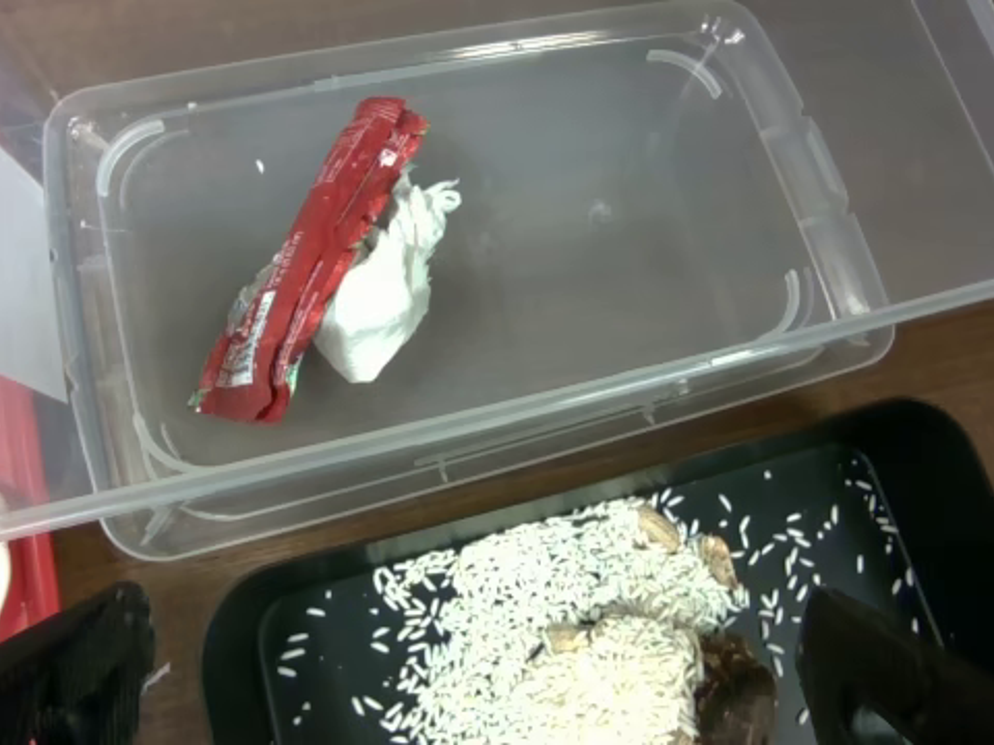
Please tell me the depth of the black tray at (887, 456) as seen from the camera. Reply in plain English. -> It's roughly 262 mm from the lens.
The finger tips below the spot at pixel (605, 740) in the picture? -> No.
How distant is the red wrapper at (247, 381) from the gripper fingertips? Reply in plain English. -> 136 mm.
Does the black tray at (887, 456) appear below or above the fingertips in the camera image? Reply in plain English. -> The black tray at (887, 456) appears above the fingertips in the camera image.
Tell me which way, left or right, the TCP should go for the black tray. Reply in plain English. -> Right.
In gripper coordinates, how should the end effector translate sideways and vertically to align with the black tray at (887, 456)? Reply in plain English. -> You'd move 161 mm right and 69 mm down.
